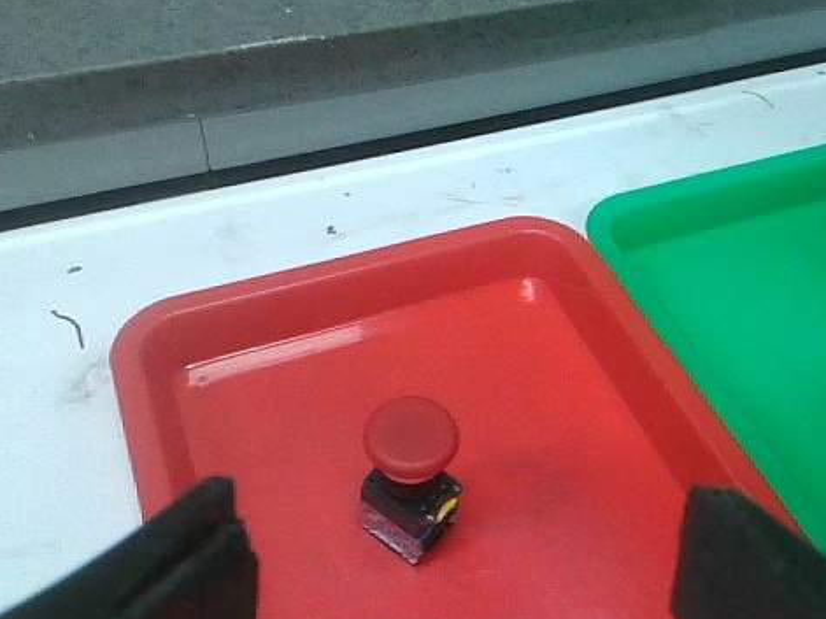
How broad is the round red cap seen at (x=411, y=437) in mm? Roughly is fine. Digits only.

36

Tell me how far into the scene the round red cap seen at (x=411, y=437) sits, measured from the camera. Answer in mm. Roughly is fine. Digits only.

338

